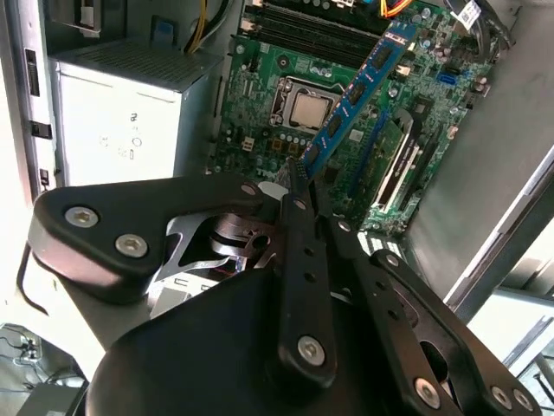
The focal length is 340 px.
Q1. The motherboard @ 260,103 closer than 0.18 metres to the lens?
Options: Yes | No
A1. No

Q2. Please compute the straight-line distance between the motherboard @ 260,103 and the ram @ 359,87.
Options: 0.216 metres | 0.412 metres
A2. 0.216 metres

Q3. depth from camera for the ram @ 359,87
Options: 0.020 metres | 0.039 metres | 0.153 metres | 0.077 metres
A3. 0.153 metres

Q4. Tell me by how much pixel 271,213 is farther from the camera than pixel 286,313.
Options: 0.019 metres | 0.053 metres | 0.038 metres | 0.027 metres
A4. 0.053 metres

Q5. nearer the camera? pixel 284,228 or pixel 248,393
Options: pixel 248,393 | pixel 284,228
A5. pixel 248,393

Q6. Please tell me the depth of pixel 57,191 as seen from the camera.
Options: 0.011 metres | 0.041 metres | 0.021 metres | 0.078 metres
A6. 0.078 metres

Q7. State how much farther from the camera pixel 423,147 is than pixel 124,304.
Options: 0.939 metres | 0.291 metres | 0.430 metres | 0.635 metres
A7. 0.291 metres

